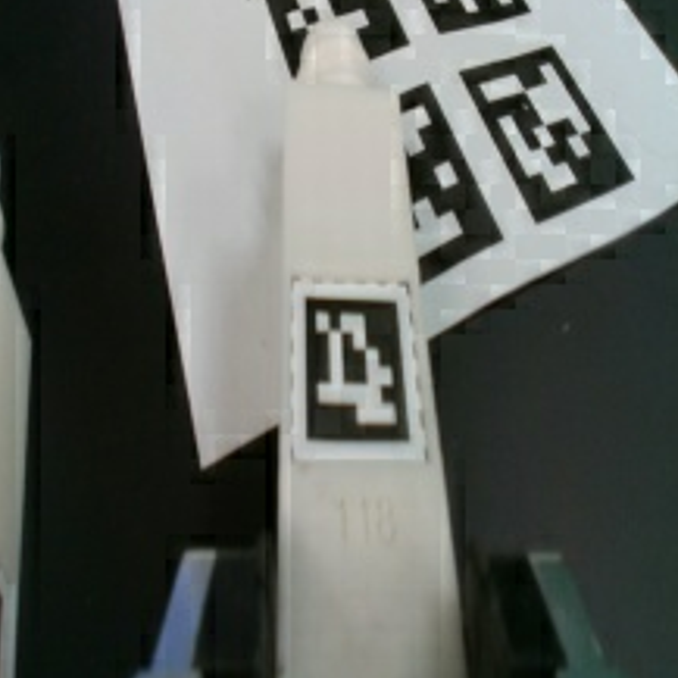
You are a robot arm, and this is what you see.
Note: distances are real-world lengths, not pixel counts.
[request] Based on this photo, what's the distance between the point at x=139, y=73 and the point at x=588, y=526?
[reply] About 0.158 meters
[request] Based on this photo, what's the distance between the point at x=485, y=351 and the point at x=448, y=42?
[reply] About 0.088 meters
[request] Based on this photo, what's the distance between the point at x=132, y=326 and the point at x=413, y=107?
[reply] About 0.105 meters
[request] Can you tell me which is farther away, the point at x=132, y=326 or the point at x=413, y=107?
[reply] The point at x=413, y=107
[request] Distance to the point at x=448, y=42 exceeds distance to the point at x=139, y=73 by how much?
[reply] About 0.028 meters
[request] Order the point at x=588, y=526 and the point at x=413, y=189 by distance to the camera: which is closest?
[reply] The point at x=588, y=526
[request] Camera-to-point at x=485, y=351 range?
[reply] About 0.141 meters
